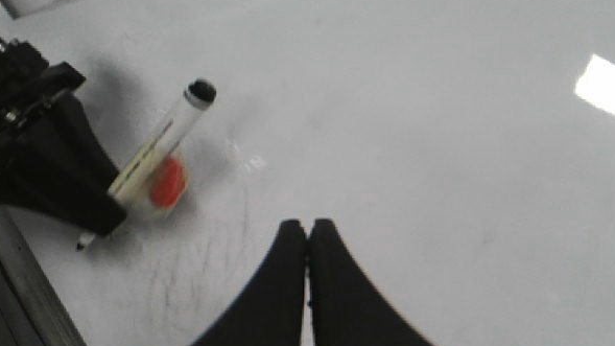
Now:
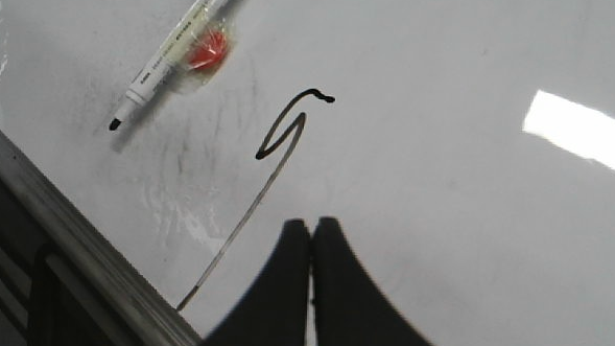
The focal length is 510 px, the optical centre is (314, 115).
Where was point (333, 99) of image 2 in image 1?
hidden
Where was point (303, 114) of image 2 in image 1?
hidden
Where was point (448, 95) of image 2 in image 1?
[436, 288]
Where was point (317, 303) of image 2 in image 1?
on the gripper
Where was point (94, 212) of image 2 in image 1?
[87, 330]
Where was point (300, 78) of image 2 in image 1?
hidden
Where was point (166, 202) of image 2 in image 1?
[152, 337]
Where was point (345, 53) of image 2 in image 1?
[337, 206]
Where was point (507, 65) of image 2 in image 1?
[503, 268]
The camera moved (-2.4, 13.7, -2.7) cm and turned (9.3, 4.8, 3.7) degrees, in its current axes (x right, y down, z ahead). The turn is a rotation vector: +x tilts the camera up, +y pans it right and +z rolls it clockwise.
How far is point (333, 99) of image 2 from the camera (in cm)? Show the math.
Match in image 1: hidden, so can't triangulate
Estimated depth ≈ 29.8 cm
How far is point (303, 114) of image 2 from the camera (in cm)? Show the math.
Match in image 1: hidden, so can't triangulate
Estimated depth ≈ 30.1 cm
